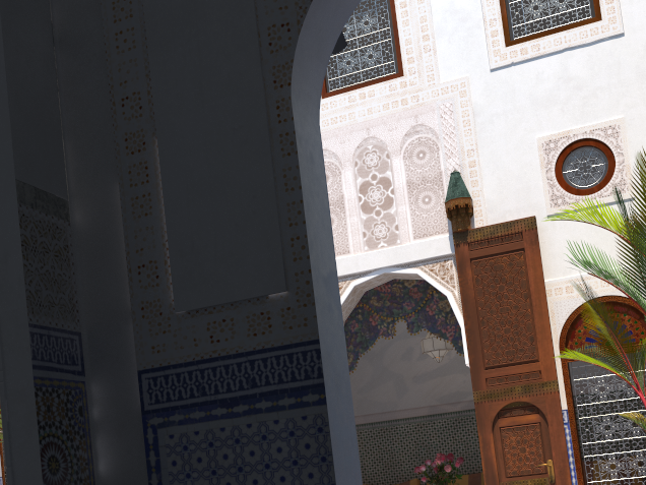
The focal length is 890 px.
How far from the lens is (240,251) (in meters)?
1.84

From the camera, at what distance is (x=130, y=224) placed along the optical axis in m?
1.95

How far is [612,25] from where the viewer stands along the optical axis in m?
6.41

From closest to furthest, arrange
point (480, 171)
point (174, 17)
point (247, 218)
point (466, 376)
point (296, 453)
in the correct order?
point (296, 453), point (247, 218), point (174, 17), point (480, 171), point (466, 376)

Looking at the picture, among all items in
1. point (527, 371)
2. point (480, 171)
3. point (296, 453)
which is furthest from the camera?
point (480, 171)

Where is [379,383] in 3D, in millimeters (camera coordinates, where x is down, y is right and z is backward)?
(1401, 567, -8833)

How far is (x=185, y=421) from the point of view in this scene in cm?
181

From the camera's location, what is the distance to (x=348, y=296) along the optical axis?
6.70m

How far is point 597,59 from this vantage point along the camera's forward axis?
252 inches

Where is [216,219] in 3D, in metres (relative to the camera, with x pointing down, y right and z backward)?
(-0.05, -0.22, -1.87)

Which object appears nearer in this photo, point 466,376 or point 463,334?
point 463,334

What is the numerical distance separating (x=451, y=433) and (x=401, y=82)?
3.45m

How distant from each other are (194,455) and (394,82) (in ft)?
17.7

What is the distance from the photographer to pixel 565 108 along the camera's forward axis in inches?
252

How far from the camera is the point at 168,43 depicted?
200cm

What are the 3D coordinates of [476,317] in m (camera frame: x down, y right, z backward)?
(0.52, 1.07, -6.24)

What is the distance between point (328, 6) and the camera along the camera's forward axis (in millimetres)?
1782

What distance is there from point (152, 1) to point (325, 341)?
2.90ft

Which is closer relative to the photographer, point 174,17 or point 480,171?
point 174,17

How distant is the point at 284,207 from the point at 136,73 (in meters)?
0.48

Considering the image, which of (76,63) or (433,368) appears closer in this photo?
(76,63)

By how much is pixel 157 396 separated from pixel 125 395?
0.09 meters

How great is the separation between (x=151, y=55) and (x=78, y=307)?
22.2 inches
